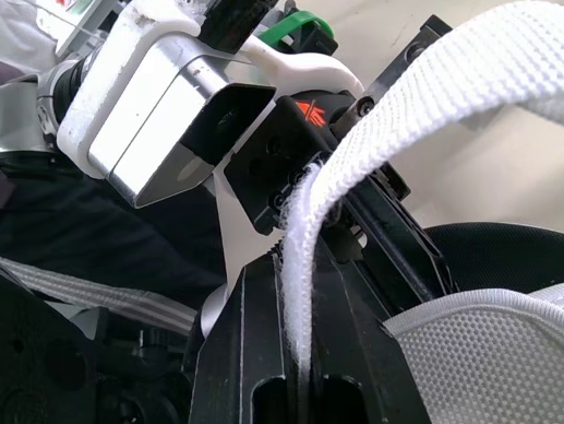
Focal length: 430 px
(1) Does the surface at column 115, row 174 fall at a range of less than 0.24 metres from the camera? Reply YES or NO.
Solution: YES
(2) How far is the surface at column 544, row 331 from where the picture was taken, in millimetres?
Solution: 89 millimetres
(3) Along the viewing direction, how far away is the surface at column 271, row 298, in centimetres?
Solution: 7.1 centimetres
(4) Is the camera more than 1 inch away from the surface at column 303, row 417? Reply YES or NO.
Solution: YES
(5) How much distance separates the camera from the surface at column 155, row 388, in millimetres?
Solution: 302 millimetres
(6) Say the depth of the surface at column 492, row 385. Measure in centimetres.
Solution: 9.4 centimetres
